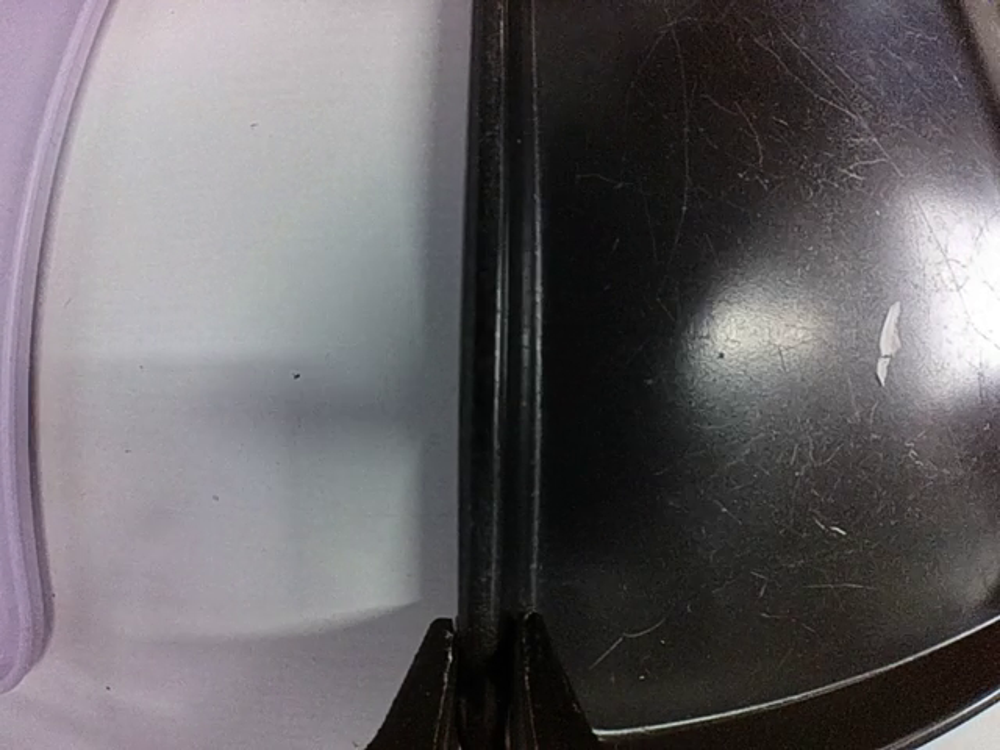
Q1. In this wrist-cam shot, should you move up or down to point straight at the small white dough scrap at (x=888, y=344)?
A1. up

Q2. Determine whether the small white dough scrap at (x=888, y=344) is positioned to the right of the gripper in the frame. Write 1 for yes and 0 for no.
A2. 1

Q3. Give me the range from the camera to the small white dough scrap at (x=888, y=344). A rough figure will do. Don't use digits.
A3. four inches

